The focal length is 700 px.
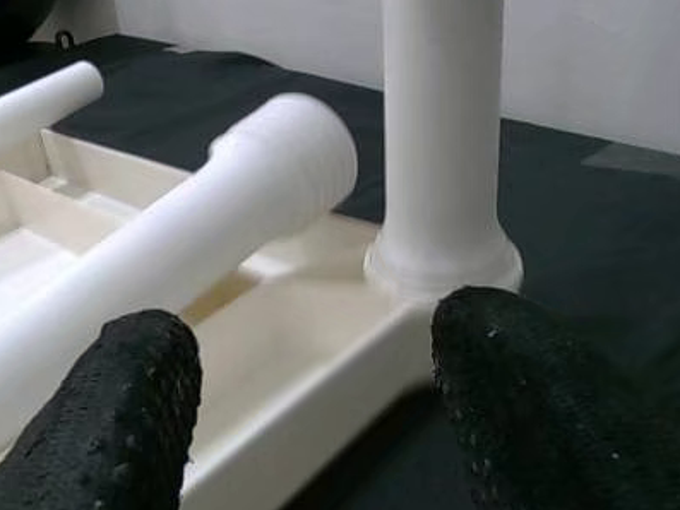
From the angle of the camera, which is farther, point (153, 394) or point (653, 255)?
point (653, 255)

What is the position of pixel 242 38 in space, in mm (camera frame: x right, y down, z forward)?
(-102, -226, 735)

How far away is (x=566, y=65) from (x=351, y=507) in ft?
1.213

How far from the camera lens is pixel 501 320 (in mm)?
87

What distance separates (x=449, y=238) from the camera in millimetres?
263

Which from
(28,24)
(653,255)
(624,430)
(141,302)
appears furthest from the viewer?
(28,24)

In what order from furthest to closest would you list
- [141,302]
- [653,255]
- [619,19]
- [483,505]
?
[619,19]
[653,255]
[141,302]
[483,505]

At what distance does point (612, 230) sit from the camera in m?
0.371

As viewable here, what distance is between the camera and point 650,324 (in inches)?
11.54

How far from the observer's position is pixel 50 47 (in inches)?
33.19

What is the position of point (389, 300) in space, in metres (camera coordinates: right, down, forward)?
(0.018, 0.018, 0.266)

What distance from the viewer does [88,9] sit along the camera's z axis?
96.1 cm

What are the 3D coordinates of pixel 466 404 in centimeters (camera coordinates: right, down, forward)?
(1.6, 1.9, 9.1)

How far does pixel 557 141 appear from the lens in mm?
491

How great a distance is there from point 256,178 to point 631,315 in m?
0.164

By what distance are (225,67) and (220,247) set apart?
472 millimetres

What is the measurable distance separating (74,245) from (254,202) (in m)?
0.158

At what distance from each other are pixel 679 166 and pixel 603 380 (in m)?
0.415

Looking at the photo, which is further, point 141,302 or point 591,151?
point 591,151

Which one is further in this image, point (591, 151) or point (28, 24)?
point (28, 24)

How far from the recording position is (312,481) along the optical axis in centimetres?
22.4

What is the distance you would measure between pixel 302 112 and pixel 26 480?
238 mm

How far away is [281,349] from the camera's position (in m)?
0.272
